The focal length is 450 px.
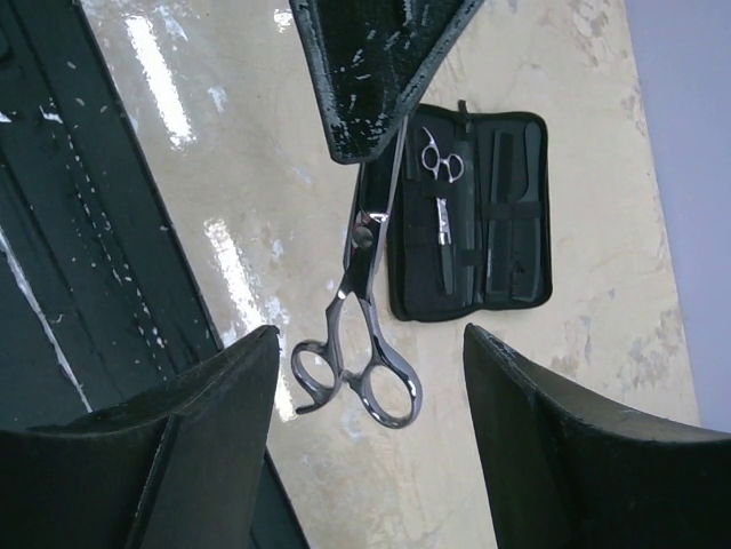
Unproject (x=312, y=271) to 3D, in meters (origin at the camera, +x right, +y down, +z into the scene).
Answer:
(-0.056, -0.009, 0.408)

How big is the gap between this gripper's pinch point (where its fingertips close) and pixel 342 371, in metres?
0.04

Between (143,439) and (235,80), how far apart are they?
36.8cm

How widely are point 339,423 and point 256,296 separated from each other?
146 millimetres

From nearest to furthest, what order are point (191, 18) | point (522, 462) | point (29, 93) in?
point (522, 462), point (29, 93), point (191, 18)

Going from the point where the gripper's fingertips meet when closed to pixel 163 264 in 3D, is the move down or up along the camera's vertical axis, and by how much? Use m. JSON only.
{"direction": "up", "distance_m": 0.031}

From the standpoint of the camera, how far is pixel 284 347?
15.60 inches

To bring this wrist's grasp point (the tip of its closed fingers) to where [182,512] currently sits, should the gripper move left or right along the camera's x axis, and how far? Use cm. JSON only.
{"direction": "left", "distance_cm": 3.1}

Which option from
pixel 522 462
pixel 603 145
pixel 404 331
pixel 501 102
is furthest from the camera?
pixel 603 145

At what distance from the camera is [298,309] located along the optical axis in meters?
0.40

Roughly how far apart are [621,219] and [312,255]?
1.631ft

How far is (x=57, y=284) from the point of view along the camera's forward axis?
0.30m

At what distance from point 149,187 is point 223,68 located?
0.12 m

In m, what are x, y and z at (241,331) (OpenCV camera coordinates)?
(-0.111, 0.041, 0.376)

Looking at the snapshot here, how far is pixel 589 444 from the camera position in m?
0.06

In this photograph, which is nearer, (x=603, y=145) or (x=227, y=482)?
(x=227, y=482)

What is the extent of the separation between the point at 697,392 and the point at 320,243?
767mm

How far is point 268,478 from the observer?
15.49 inches

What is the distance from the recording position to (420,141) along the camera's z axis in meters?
0.45

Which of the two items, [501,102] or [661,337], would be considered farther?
[661,337]

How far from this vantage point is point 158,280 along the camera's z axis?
343 millimetres

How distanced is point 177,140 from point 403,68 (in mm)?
300

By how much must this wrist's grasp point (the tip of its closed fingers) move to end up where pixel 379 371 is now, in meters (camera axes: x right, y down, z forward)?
(0.006, 0.071, 0.298)

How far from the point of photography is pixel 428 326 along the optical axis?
1.566 feet

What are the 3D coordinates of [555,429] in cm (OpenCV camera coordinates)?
(3.0, 2.4, 7.3)

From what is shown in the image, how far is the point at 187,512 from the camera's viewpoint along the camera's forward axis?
7.7cm

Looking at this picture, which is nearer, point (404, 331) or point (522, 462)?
point (522, 462)
